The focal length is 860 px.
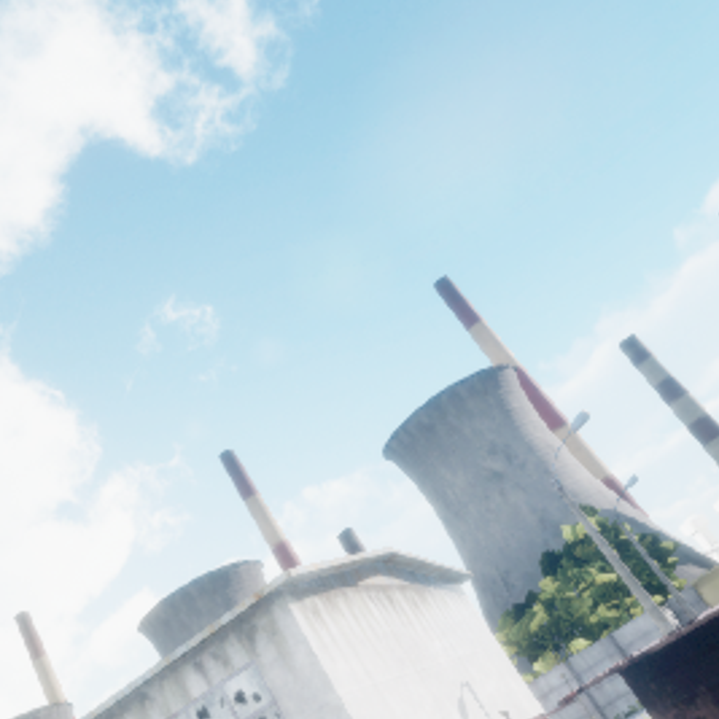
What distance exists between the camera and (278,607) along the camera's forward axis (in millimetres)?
19560

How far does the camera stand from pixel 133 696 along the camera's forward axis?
2031 cm

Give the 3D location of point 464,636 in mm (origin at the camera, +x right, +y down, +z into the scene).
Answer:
(3270, 9602, 30228)

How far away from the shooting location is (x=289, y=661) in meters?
19.2

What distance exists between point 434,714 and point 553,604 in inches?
1326

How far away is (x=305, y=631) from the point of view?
763 inches

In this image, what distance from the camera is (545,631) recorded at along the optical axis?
5262 centimetres

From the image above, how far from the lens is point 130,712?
66.4 feet

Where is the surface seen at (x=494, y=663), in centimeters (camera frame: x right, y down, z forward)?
(439, 1080, 3112)

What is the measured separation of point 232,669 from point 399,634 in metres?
6.53

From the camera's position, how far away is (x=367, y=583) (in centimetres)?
2533

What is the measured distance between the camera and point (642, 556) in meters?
52.4

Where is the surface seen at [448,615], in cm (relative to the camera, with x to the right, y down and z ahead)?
(273, 891, 3033)

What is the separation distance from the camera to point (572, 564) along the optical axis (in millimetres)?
54945
